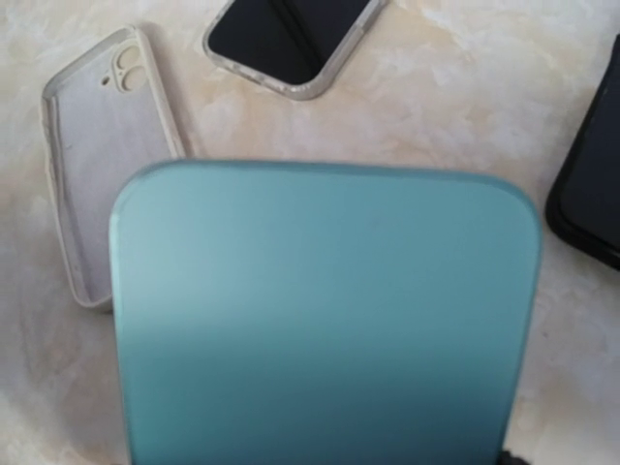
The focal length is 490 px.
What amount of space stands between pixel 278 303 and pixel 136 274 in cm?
2.6

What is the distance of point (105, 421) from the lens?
0.21 meters

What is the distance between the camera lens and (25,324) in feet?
0.78

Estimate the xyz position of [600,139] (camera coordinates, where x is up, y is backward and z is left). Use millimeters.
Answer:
(36, -171, -113)

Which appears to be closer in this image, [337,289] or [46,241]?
[337,289]

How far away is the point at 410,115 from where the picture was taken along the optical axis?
208mm

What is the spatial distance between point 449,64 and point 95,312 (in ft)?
0.66

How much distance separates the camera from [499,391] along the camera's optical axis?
0.09 meters

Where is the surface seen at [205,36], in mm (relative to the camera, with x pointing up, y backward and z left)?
(101, -241, 51)

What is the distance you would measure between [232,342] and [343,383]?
0.02 metres

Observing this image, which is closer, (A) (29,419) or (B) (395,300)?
(B) (395,300)

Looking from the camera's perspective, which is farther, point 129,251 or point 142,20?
point 142,20

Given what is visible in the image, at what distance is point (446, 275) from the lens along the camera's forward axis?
0.08 meters

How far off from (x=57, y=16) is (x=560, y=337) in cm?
34.7

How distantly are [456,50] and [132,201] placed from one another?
178 millimetres

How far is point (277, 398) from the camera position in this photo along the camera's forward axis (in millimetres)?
86

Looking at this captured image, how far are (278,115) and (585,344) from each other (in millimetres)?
162

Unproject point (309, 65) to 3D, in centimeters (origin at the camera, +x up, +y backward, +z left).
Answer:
(7.5, -21.6, -0.2)

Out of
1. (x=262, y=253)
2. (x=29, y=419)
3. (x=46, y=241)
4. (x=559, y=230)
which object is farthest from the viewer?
(x=46, y=241)

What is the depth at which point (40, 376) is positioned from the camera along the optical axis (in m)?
0.23

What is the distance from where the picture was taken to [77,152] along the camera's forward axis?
0.26 metres

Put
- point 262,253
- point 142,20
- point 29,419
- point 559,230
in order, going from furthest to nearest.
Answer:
1. point 142,20
2. point 29,419
3. point 559,230
4. point 262,253

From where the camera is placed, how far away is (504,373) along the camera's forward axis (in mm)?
85
